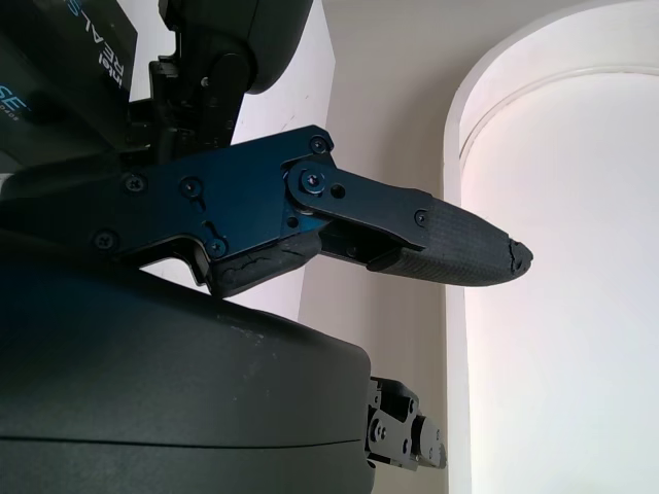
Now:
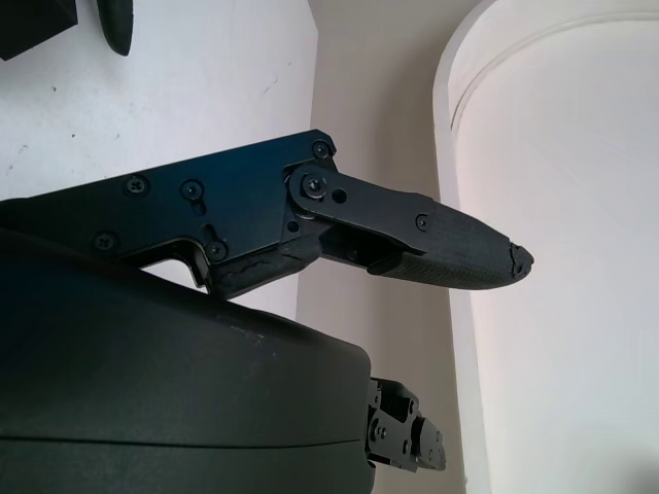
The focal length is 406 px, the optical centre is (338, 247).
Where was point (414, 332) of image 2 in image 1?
[411, 370]
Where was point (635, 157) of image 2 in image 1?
[637, 211]
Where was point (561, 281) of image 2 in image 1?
[558, 328]
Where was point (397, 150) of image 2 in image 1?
[404, 181]
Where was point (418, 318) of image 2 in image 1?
[416, 355]
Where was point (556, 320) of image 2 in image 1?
[551, 367]
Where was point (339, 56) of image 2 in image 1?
[349, 79]
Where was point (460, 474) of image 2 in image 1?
out of view
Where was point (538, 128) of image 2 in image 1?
[543, 172]
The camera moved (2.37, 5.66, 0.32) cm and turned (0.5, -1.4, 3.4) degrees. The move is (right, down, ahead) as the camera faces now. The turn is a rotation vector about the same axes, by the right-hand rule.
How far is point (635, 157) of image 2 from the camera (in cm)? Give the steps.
In image 1: (637, 211)
Lens distortion: small
Corrected for the turn = (637, 211) rotated by (-0.5, 1.4, -3.4) degrees = (650, 196)
Disparity in y = 196 - 157 = 39 px
Pixels from centre = 196 - 247 = -51 px
Depth = (focal length × move down - pixels from centre × move ahead) / disparity = (406 × 5.66 - (-51) × 0.32) / 39 = (2297.96 - (-16.32)) / 39 = 2314.28 / 39 = 59.3 cm
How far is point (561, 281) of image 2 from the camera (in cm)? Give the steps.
In image 1: (558, 328)
Lens distortion: small
Corrected for the turn = (558, 328) rotated by (-0.5, 1.4, -3.4) degrees = (576, 319)
Disparity in y = 319 - 281 = 38 px
Pixels from centre = 319 - 247 = 72 px
Depth = (focal length × move down - pixels from centre × move ahead) / disparity = (406 × 5.66 - 72 × 0.32) / 38 = (2297.96 - 23.04) / 38 = 2274.92 / 38 = 59.9 cm
